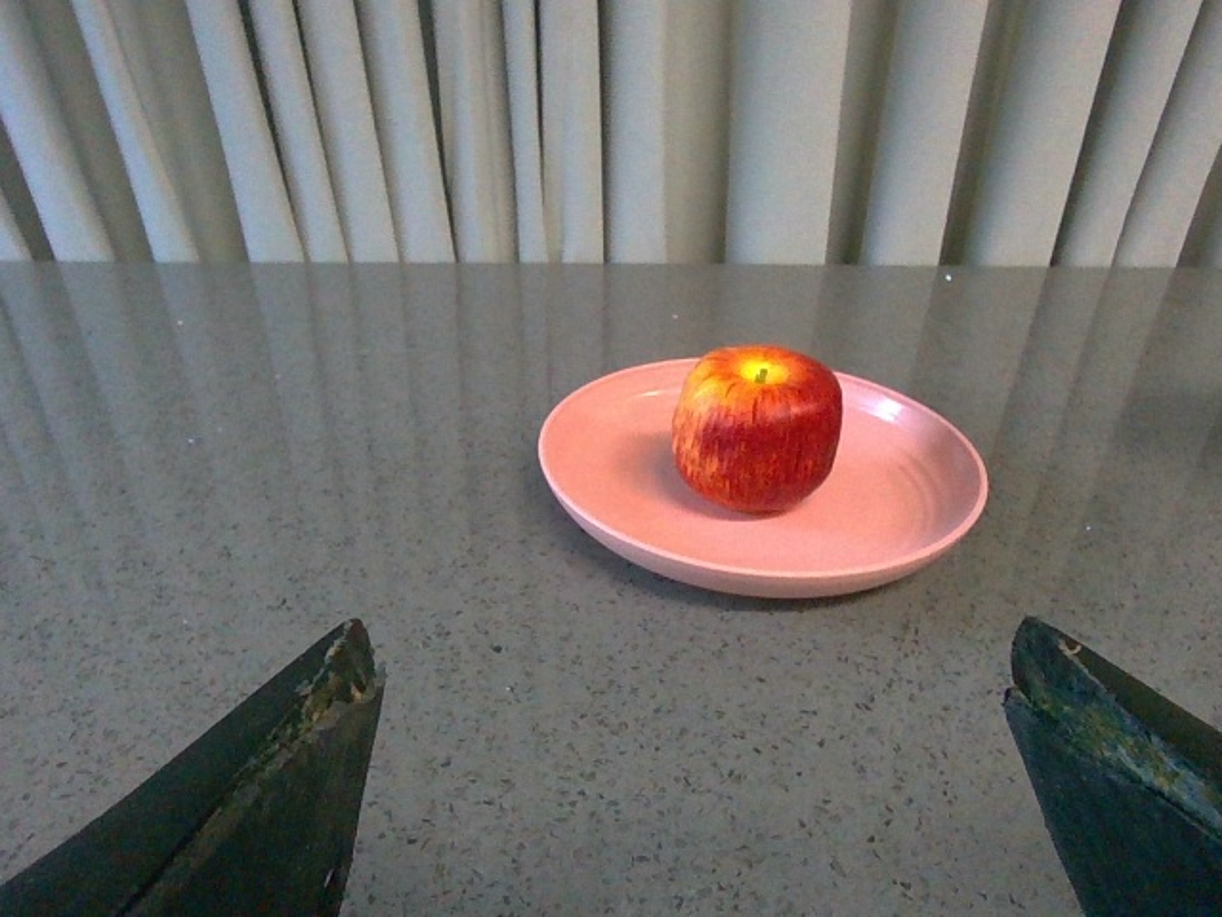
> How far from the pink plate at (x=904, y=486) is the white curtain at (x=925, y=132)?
451 millimeters
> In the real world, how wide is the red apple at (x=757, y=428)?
66 millimeters
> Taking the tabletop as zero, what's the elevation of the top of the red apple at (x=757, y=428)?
70 millimeters
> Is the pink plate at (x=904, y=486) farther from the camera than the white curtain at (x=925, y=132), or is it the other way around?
the white curtain
